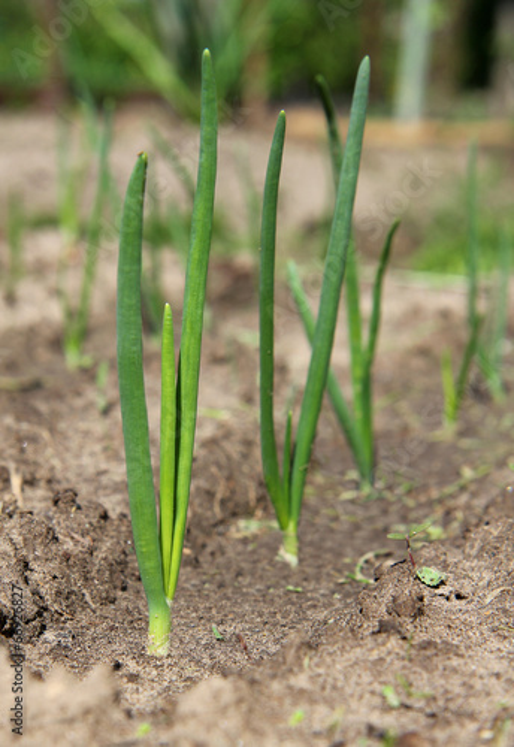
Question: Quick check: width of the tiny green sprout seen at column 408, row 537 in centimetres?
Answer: 1.3 cm.

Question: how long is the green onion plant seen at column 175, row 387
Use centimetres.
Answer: 19.9 cm.

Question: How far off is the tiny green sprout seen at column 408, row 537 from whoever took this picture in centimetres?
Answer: 44.1 cm.

